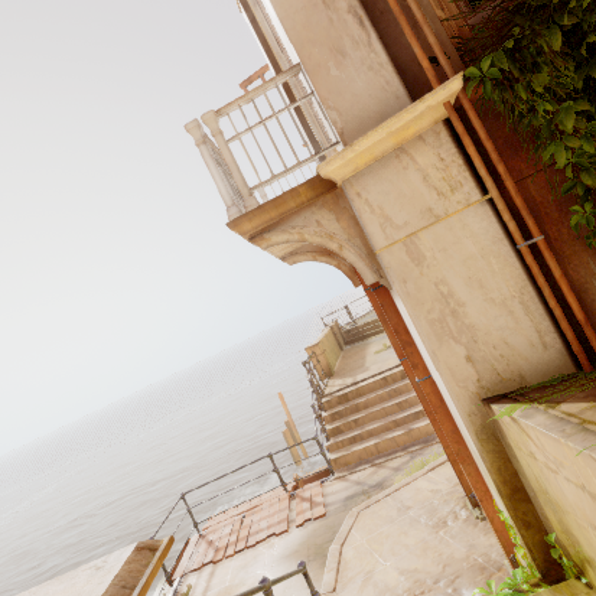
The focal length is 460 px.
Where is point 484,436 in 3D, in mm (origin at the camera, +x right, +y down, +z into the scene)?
(1580, 1201, 4233)

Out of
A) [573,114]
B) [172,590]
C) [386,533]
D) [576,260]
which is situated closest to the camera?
[573,114]

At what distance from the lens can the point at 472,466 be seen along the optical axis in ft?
16.7

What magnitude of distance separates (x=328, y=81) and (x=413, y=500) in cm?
629

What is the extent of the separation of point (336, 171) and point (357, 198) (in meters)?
0.31

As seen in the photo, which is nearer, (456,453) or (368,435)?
(456,453)

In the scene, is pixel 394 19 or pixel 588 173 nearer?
pixel 588 173

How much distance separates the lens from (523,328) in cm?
398

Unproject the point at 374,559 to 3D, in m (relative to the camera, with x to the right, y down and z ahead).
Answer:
(0.99, 3.52, 6.42)

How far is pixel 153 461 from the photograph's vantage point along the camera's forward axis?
65.7 m

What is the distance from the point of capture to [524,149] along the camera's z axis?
3.81m

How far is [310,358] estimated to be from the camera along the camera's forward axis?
1419 centimetres

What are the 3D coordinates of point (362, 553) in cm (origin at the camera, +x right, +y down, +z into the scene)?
(87, 359, 666)

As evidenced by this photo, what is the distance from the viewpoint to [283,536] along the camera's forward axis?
8578 millimetres

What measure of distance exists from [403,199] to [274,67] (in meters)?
4.26

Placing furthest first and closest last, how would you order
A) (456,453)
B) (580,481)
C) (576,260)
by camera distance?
(456,453) → (576,260) → (580,481)

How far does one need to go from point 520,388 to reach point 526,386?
0.16ft

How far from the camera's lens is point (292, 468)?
35970 millimetres

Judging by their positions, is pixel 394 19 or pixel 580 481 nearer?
pixel 580 481

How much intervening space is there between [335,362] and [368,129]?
548 inches

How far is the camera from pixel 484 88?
3.67 m

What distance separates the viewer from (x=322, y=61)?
4340mm

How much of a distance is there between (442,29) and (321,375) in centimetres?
1237
